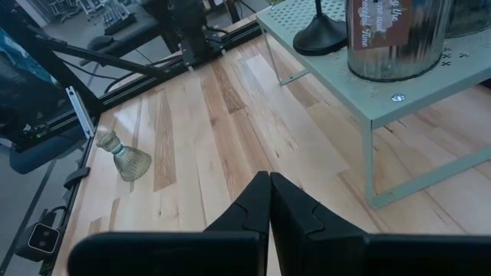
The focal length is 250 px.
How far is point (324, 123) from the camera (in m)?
0.41
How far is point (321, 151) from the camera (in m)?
0.37
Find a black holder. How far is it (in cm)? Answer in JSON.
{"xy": [321, 38], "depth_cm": 27.4}
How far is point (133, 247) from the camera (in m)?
0.04
